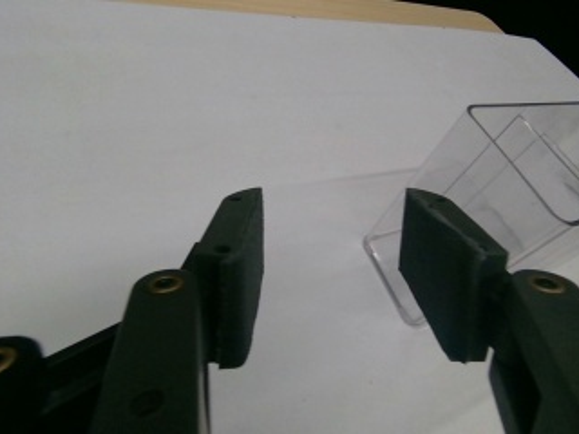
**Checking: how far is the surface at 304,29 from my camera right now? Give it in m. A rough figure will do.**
0.36 m.

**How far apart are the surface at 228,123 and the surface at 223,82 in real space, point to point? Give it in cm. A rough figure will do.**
4 cm.

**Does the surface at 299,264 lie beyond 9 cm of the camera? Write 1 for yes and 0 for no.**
1

